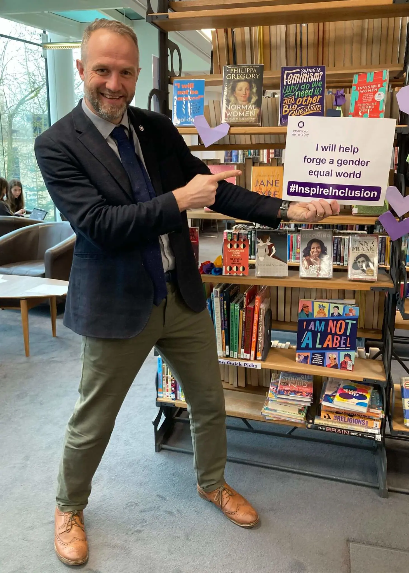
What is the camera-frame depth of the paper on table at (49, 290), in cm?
374.6
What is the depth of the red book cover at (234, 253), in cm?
212.5
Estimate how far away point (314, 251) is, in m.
2.045
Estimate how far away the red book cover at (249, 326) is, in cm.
220.3
